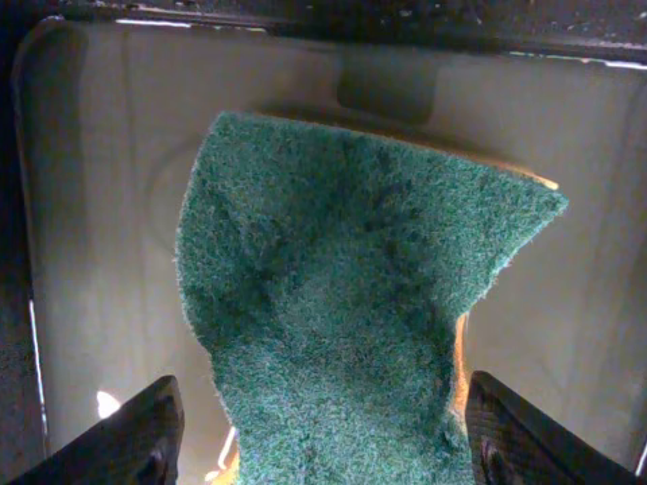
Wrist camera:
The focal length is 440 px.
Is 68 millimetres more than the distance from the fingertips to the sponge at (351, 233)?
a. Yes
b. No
a. Yes
